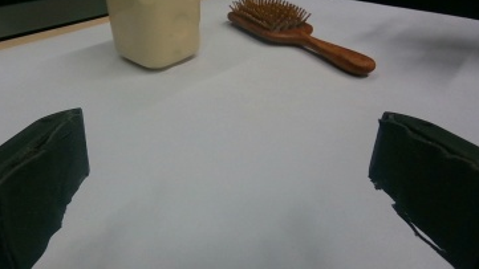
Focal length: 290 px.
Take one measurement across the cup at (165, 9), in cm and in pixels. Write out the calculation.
True size ≈ 9.9 cm
Endpoints: (108, 9), (199, 9)
Size in the image = 199 − 108 = 91 px
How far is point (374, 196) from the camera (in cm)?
18.1
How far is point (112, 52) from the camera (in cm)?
37.0
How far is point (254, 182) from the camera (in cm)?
19.1
